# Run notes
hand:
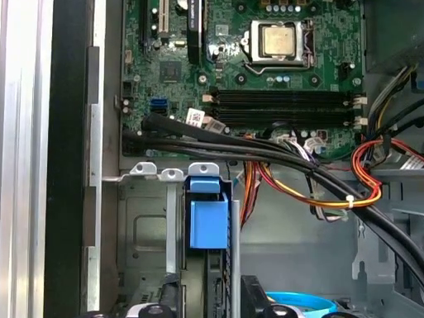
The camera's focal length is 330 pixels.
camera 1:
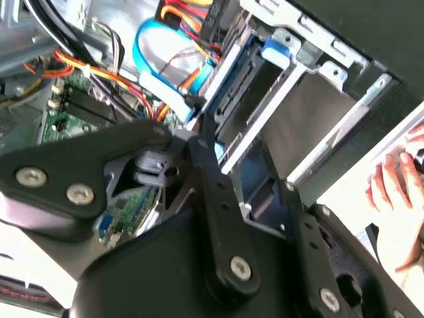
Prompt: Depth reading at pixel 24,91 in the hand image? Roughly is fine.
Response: Roughly 334 millimetres.

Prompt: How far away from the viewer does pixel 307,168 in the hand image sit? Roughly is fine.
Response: Roughly 269 millimetres.

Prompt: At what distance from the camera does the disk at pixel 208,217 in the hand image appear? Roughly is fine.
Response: Roughly 183 millimetres.

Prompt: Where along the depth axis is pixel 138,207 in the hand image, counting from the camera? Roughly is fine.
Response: Roughly 330 millimetres.

